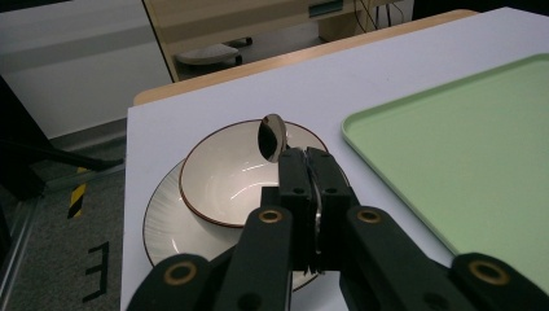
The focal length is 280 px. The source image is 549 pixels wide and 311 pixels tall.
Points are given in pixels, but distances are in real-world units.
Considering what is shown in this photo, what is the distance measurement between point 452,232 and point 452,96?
8.78 inches

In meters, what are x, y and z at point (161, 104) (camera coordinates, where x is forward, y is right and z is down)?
(0.441, -0.179, -0.081)

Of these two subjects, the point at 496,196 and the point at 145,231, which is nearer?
the point at 145,231

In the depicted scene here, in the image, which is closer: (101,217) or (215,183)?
(215,183)

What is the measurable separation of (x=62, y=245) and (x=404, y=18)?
7.103ft

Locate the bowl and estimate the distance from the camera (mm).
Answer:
[223, 178], 253 mm

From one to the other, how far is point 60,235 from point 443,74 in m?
1.32

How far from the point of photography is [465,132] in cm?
32.0

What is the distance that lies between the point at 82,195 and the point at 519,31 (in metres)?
1.51

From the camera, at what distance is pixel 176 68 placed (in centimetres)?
144.3

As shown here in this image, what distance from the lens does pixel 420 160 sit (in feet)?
0.97

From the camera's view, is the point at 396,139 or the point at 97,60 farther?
the point at 97,60

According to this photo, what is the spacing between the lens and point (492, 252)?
0.22 m

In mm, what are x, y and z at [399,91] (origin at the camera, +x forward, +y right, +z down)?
(402, 179, -92)

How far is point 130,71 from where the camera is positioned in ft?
4.33

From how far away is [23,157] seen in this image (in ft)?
3.79

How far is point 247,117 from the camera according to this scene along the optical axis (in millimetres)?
390

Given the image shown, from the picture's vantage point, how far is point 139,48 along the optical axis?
127.4 centimetres
